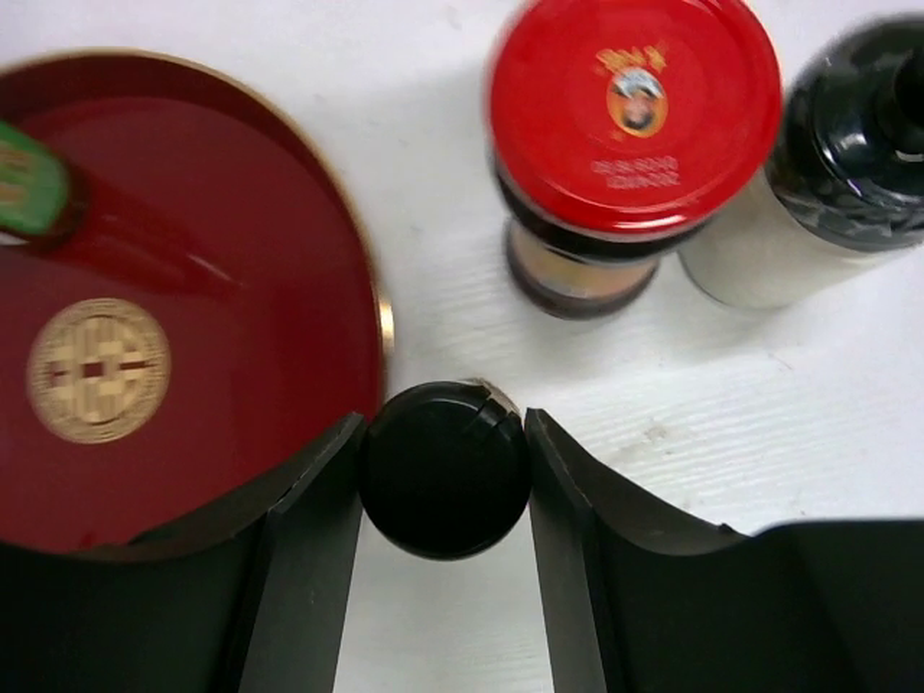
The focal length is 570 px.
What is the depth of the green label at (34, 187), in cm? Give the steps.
Physical size ~ 4.1 cm
Edges: (34, 142), (34, 234)
Size in the image = 234 - 142 = 92 px
Depth = focal length * physical size / size in the image = 570 * 4.1 / 92 = 25.4 cm
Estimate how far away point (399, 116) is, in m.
0.276
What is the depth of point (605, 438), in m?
0.249
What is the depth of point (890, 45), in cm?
14.3
